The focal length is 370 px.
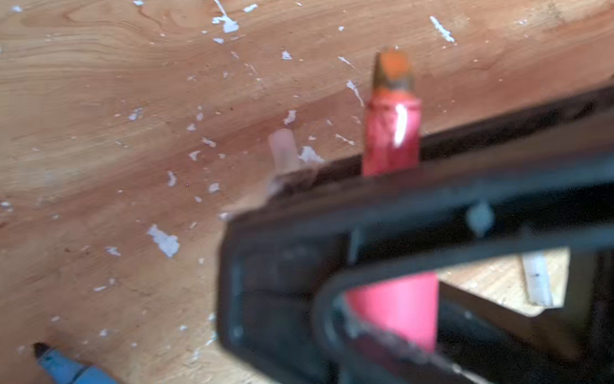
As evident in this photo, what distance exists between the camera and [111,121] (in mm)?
243

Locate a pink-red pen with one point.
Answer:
(392,135)

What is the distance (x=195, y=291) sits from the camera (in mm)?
233

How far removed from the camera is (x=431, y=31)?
291 mm

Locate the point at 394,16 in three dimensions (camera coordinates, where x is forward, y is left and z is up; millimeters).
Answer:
(288, -73, 136)

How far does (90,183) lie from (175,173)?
43mm

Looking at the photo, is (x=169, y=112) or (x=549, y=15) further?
(x=549, y=15)

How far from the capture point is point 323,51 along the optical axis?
0.27 m

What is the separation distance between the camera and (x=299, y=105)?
10.30 inches

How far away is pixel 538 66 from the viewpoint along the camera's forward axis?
0.30 meters

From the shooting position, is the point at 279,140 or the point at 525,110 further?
the point at 279,140

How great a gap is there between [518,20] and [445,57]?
0.10m

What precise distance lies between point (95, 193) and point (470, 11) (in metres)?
0.31

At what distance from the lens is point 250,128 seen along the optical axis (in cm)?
25.4

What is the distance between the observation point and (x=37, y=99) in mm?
240

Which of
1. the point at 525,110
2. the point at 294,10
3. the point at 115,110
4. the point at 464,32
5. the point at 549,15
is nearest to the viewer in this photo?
the point at 525,110

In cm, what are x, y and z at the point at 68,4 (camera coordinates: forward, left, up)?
(25.2, 14.8, 11.2)

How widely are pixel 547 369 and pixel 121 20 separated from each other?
28.4 centimetres
